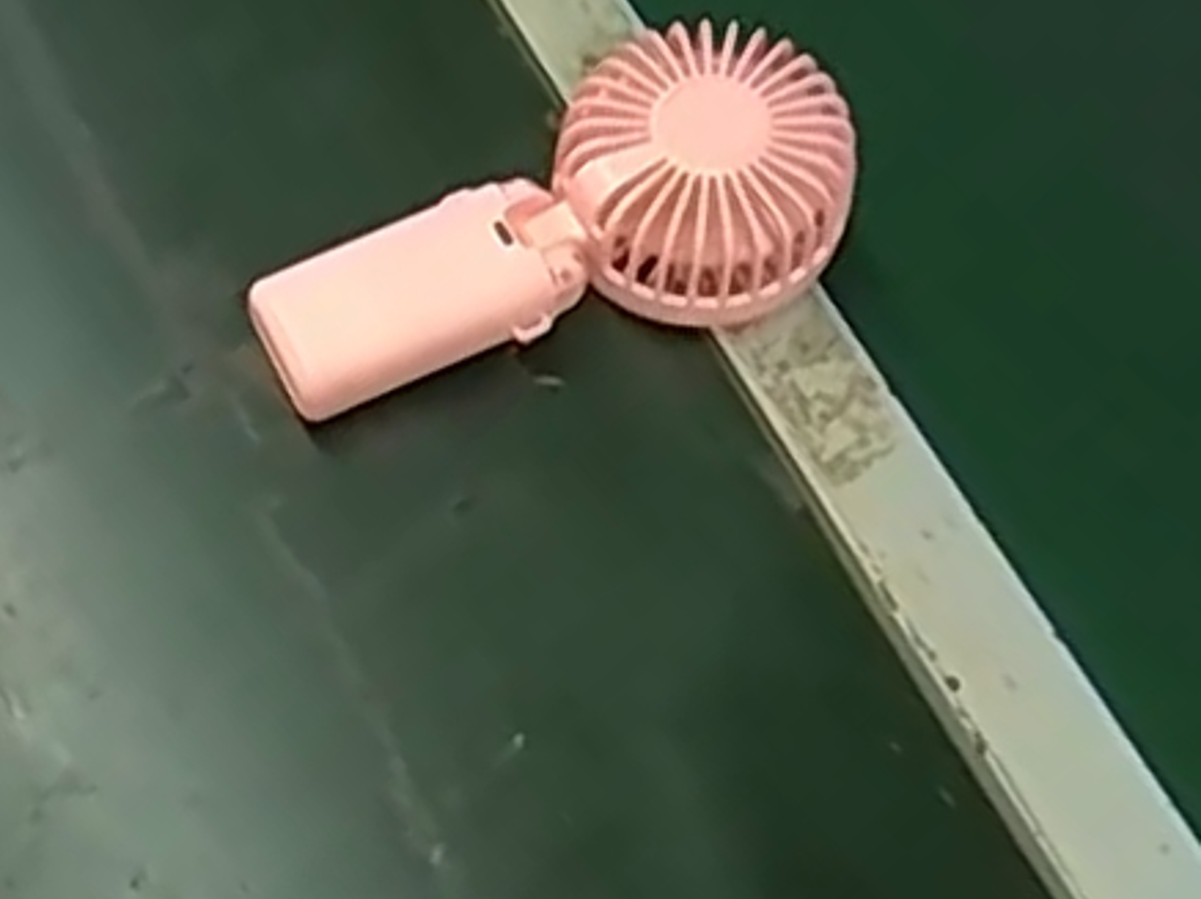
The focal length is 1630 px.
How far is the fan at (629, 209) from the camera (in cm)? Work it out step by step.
Edge pixels: (282, 384), (848, 103)
Actual size ≈ 18.6 cm
Size in the image = sqrt((848 - 282)^2 + (384 - 103)^2) = 632 px
Depth = focal length * actual size / size in the image = 1630 * 18.6 / 632 = 48.0 cm
